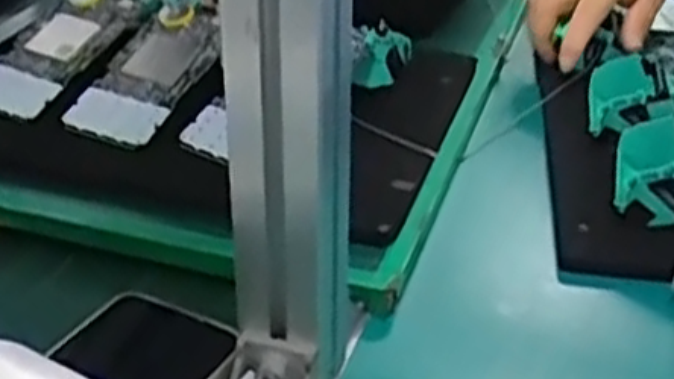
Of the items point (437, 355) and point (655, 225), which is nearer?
point (437, 355)

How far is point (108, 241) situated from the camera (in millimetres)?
547

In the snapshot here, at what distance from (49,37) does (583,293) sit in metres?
0.397

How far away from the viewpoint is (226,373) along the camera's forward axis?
1.424 ft

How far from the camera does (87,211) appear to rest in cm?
55.7

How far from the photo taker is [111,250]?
547 millimetres

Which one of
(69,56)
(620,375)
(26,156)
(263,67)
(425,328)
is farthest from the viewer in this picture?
(69,56)

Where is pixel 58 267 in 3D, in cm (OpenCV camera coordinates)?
(-15.8, 4.4, 55.4)

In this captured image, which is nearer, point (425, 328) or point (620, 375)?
point (620, 375)

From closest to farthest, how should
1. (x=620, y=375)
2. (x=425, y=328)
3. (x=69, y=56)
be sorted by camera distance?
(x=620, y=375)
(x=425, y=328)
(x=69, y=56)

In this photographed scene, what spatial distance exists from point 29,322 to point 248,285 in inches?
7.38

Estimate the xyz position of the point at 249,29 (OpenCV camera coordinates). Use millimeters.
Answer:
(-32, -59, 358)

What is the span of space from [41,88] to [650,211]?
15.31 inches

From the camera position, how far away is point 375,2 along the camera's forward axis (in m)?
0.813

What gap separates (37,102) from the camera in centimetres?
62.9

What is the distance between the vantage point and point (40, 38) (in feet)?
2.213

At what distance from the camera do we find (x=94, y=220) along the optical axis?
553 millimetres

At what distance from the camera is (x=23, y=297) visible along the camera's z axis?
554 millimetres

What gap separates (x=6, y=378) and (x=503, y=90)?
491 mm

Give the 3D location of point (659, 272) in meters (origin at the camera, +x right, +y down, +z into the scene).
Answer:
(0.179, 0.046, 0.540)

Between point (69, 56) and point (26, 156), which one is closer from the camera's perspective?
point (26, 156)

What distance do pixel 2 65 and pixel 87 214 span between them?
0.168 m

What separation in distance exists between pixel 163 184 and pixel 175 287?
0.220 feet
